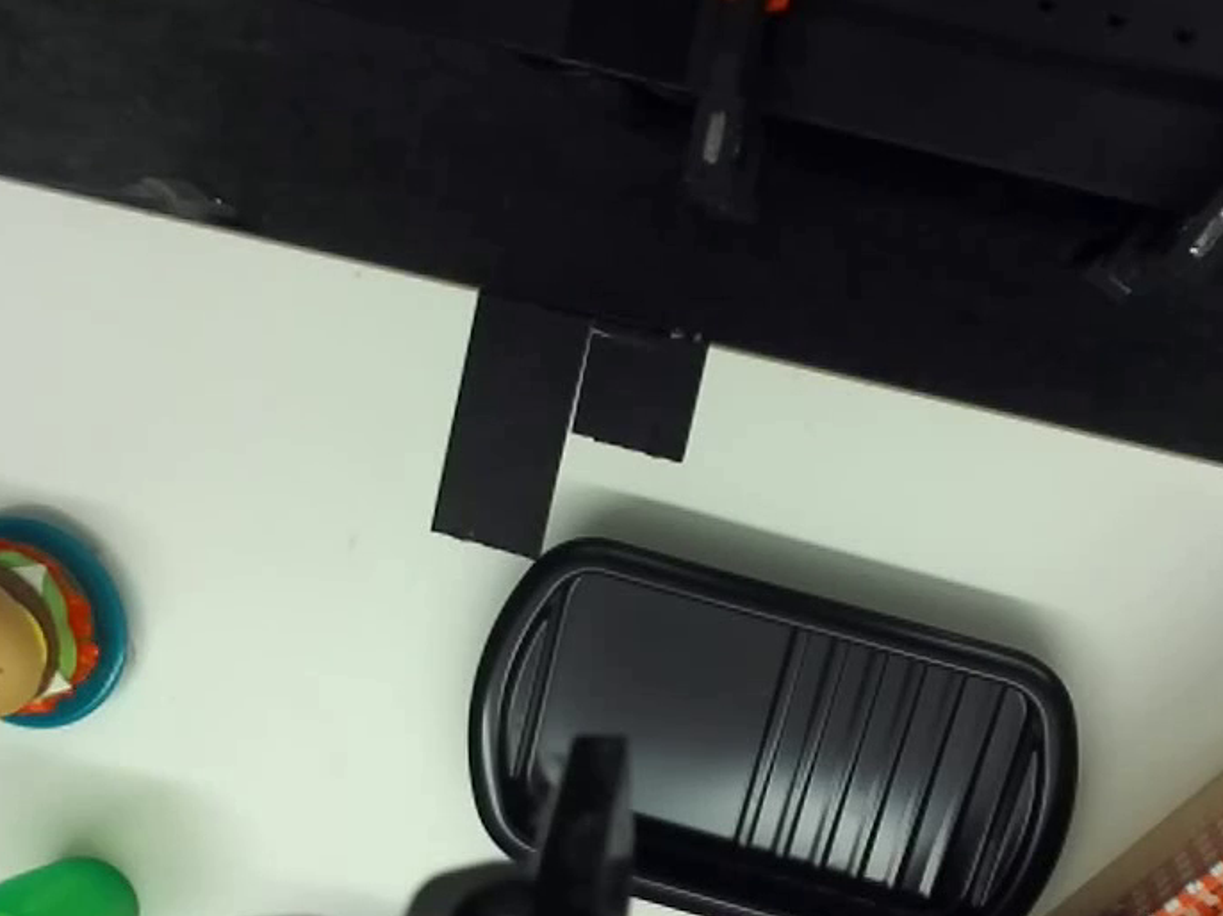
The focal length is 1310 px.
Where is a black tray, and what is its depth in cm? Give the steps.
Location: (849, 736)
Edge pixels: (479, 675), (1060, 840)
Size in the image = sqrt((1060 - 479)^2 + (840 - 675)^2) = 604 px
True size: about 25.9 cm
Depth = focal length * true size / size in the image = 1310 * 25.9 / 604 = 56.2 cm
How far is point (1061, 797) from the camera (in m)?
0.546
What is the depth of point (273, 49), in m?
1.251
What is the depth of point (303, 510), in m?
0.588
